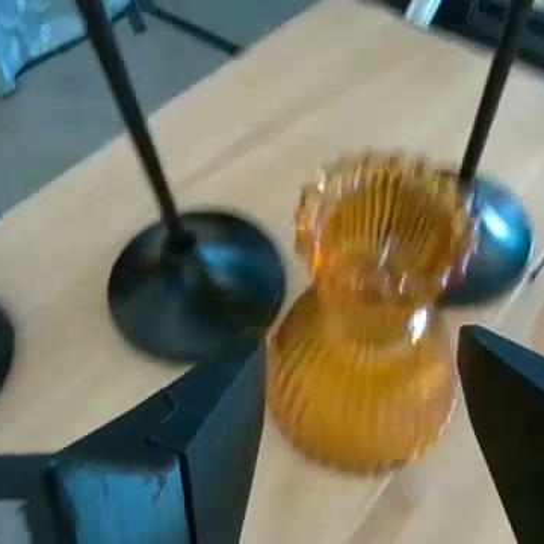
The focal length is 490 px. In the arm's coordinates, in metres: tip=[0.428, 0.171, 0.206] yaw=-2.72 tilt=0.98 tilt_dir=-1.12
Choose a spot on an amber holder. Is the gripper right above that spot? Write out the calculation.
Amber holder: at (366, 340)
Where the gripper would land: (366, 416)
Error right in the picture ~ 0.000 m
Error up in the picture ~ 0.012 m
Picture right, in the arm's axes = (cos(yaw), sin(yaw)) = (cos(-2.72), sin(-2.72)) = (-0.912, -0.409)
Picture up, in the arm's axes = (-sin(yaw), cos(yaw)) = (0.409, -0.912)
Move = error right * picture right + error up * picture up = 0.000 * (-0.912, -0.409) + 0.012 * (0.409, -0.912) = (0.005, -0.011) m
New position = tip + move = (0.428, 0.171) + (0.005, -0.011) = (0.433, 0.160) m
Length of the move = sqrt(0.005**2 + (-0.011)**2) = 0.012 m
Lined up (within 0.02 m)? 0.012 < 0.02, so yes
